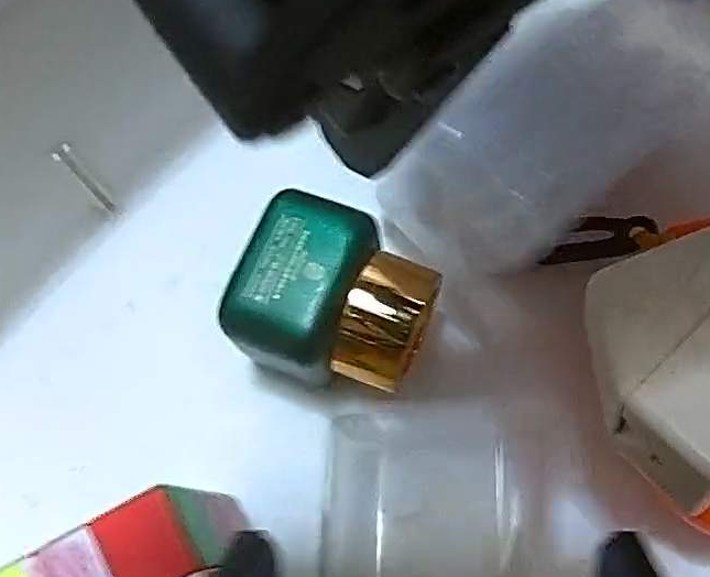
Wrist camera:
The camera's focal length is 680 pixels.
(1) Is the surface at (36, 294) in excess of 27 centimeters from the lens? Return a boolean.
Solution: False
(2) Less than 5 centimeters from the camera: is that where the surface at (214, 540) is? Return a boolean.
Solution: False
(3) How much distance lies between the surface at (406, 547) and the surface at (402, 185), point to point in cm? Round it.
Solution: 9
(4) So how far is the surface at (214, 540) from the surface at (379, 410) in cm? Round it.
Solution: 6
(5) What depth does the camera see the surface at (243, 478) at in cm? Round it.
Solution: 17
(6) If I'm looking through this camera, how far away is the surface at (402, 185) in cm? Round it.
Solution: 17
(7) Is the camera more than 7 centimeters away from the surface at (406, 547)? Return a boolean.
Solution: True
